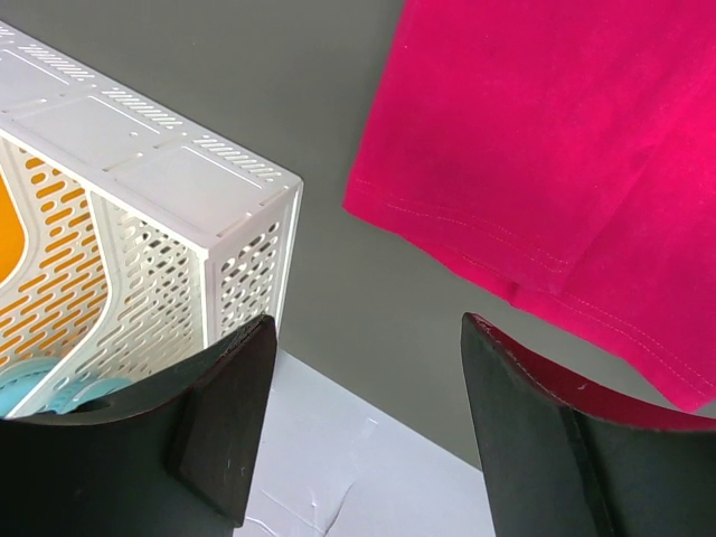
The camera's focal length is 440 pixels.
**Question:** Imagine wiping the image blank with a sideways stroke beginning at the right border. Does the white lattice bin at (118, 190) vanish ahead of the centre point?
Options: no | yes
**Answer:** no

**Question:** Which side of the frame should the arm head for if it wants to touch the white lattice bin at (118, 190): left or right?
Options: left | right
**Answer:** left

